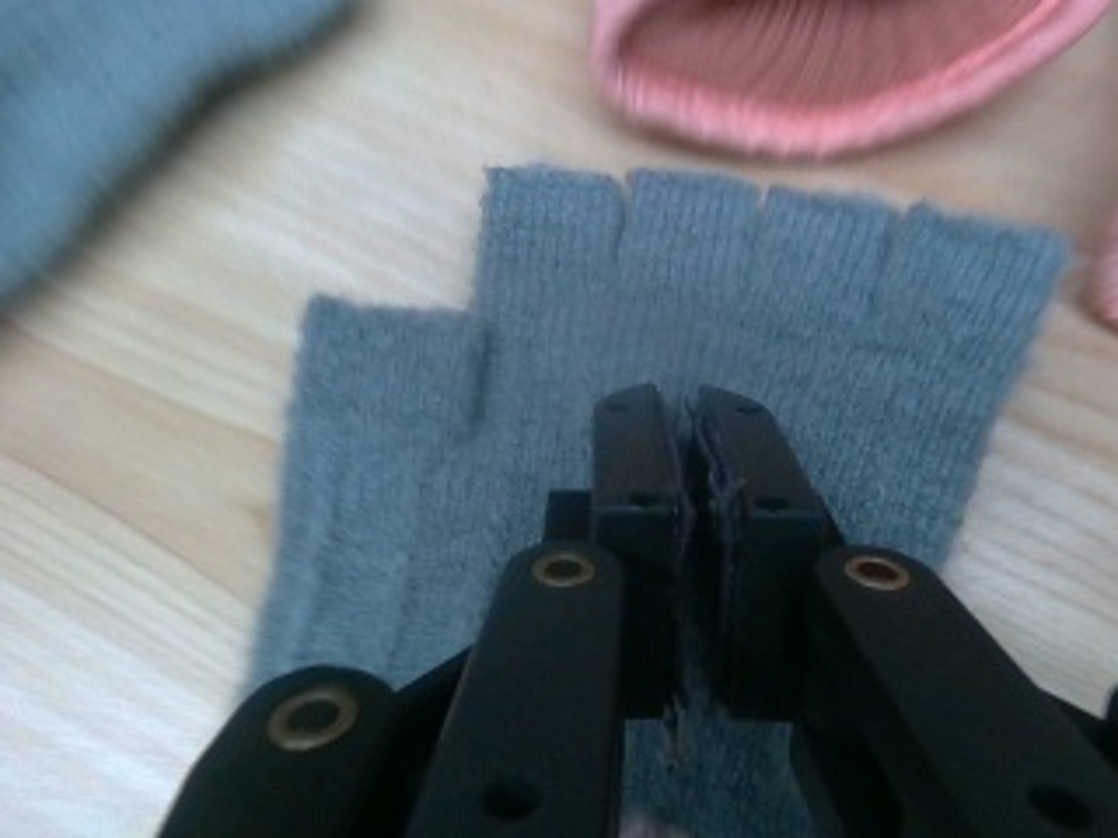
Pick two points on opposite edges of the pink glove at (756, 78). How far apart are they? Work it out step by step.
Actual span ~ 7.6 cm
Opposite edges: (599, 78), (1018, 78)
Apparent span = 1018 - 599 = 419 px
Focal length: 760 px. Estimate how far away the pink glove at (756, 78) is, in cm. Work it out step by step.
Distance from the camera = focal length * actual span / apparent span = 760 * 7.6 / 419 = 13.8 cm
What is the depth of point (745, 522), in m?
0.07
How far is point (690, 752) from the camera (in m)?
0.09
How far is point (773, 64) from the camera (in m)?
0.14
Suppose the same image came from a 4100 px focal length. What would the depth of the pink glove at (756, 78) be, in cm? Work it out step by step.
Distance from the camera = focal length * actual span / apparent span = 4100 * 7.6 / 419 = 74.4 cm
